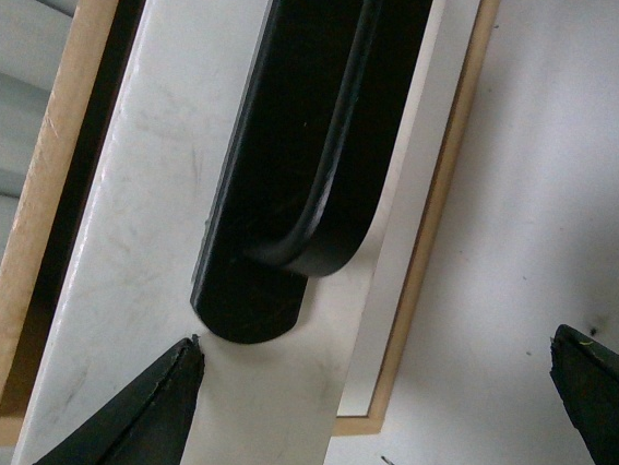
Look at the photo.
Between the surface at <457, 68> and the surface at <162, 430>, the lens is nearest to the surface at <162, 430>.
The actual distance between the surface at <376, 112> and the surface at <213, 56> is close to 3.9 centimetres.
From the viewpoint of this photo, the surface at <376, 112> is 7.8 centimetres away.
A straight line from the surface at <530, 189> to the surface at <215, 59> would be 19.6 centimetres long.
